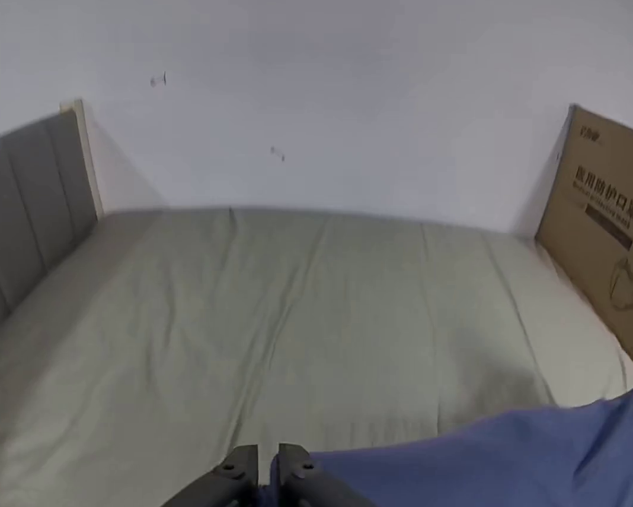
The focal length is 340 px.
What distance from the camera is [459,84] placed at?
2.815 feet

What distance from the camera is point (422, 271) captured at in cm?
77.5

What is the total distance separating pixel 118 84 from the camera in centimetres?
79.4

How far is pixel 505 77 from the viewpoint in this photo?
83.9cm

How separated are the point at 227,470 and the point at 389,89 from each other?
0.97 meters

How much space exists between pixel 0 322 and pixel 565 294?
1.39 metres

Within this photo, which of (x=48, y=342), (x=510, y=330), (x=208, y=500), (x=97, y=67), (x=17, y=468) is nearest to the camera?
(x=208, y=500)

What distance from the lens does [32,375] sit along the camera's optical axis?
1.289 ft

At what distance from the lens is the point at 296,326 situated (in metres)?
0.57

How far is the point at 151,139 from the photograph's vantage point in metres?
0.89

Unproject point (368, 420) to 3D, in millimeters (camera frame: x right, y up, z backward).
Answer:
(77, -223, -420)

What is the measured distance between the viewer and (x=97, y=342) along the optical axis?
48.0 cm

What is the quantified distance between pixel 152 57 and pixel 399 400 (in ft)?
3.30

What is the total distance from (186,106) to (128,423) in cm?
82.5

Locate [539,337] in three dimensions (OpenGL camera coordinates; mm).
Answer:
(481, -154, -609)

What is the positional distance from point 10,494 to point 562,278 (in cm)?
132.0

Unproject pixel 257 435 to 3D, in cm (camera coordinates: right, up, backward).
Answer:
(-7.1, -23.0, -38.0)

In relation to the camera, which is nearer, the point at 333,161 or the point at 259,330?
the point at 259,330

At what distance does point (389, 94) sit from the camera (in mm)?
876

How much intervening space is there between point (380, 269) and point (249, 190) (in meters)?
0.47

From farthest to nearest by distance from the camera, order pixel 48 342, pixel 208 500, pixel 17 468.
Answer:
pixel 48 342 → pixel 17 468 → pixel 208 500
